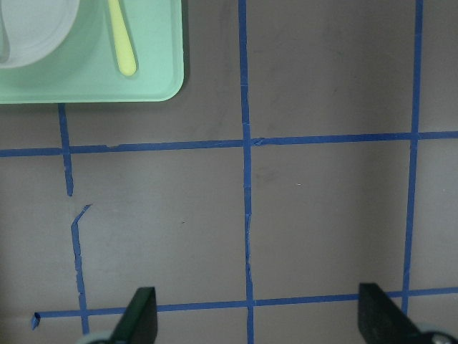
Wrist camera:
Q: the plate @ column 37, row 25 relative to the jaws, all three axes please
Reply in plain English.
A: 25.6 cm to the left, 21.5 cm up and 27.5 cm forward, gripper frame.
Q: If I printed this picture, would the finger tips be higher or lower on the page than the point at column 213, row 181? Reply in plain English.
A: The finger tips are lower in the picture.
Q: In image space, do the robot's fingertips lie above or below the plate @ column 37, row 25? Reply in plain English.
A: In the camera image, the robot's fingertips are below the plate @ column 37, row 25.
